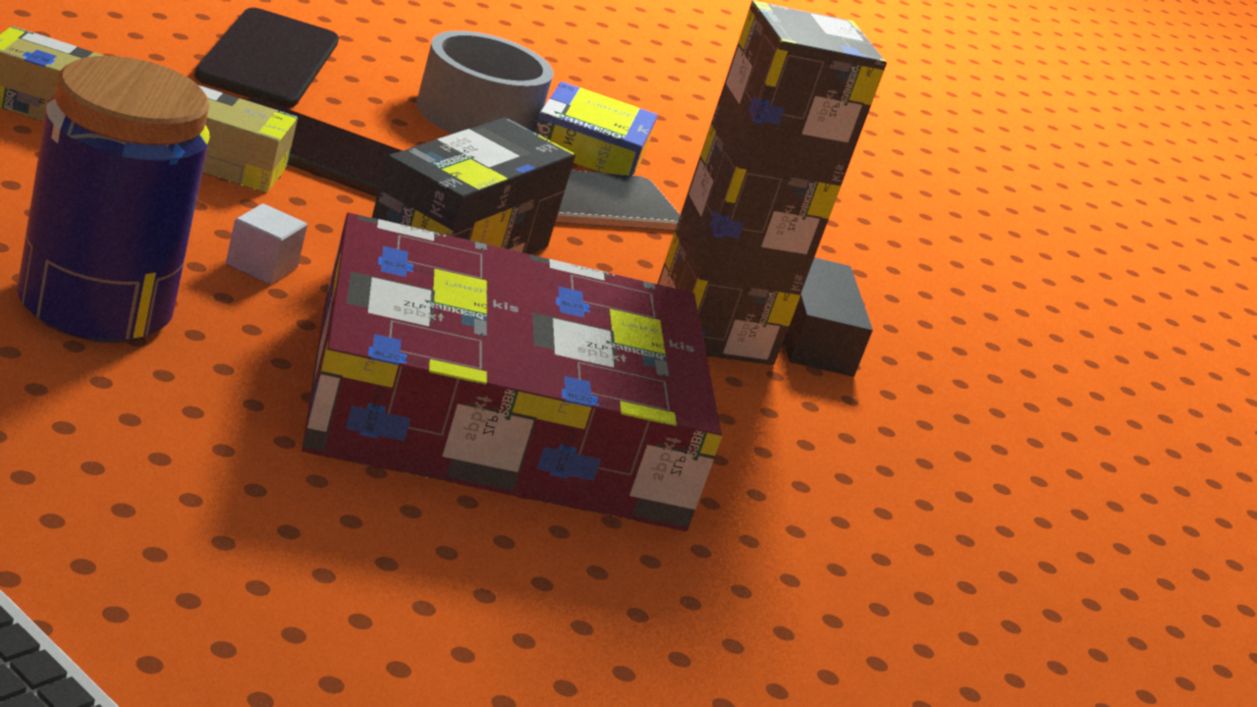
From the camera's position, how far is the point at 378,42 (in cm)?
153.0

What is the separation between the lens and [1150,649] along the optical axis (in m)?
1.083

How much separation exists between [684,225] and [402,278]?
0.234 m

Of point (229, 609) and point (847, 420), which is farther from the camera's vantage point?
point (847, 420)

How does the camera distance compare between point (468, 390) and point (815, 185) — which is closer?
point (468, 390)

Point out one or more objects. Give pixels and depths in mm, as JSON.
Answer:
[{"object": "jar", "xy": [113, 198], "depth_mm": 998}]

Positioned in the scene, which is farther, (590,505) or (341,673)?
(590,505)

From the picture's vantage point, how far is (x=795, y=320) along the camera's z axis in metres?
1.264

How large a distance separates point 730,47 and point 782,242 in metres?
0.599

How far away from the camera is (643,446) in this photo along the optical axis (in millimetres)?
1022

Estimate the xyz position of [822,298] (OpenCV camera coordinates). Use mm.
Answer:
(125, -36, 1270)

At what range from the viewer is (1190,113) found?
2001 millimetres

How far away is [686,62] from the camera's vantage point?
5.564 feet

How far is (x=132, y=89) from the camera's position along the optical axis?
1.008 metres

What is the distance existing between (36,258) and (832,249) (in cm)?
61.2

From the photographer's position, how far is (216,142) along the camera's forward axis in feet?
4.070

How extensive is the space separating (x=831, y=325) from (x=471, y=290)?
27.2cm

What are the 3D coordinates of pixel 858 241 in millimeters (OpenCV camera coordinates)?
(171, -83, 1463)
